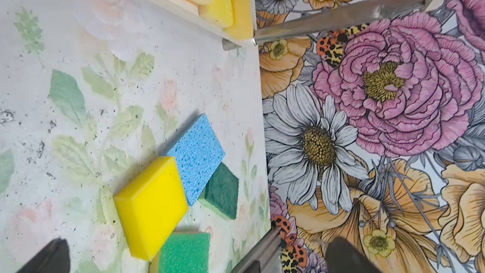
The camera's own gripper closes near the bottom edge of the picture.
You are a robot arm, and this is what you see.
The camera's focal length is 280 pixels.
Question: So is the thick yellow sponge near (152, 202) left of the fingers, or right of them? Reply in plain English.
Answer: With respect to the fingers, the thick yellow sponge near (152, 202) is located on the left.

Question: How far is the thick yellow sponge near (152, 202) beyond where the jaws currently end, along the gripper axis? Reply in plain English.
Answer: The gripper's remaining advance to be level with the thick yellow sponge near (152, 202) is 0.160m.

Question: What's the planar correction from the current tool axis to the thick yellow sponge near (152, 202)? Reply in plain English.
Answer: The alignment correction needed for the thick yellow sponge near (152, 202) in the gripper frame is 0.052m to the left and 0.145m down.

